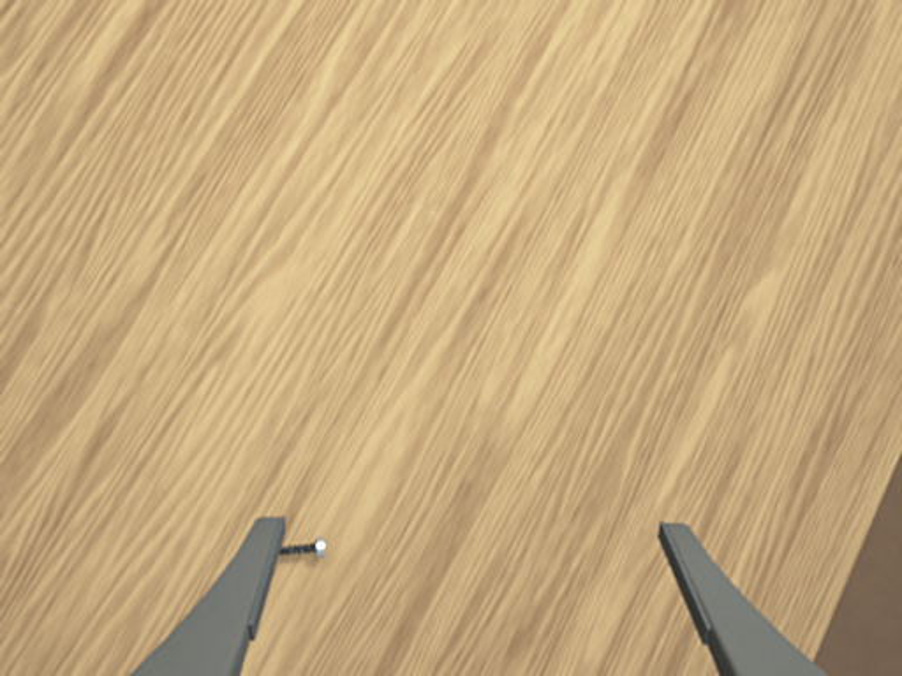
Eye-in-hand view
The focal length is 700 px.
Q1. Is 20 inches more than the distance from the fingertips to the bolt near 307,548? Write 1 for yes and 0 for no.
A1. 1

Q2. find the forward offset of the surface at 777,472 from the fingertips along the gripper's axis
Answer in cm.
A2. Approx. 26.9 centimetres.

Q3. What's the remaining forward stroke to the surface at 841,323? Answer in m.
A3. I'd say 0.325 metres.

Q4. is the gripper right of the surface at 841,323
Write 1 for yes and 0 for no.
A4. 0

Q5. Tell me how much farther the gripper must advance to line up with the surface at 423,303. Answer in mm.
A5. That'd be 268 millimetres.

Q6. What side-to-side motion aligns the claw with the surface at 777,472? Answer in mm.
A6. My estimate is 218 millimetres right.

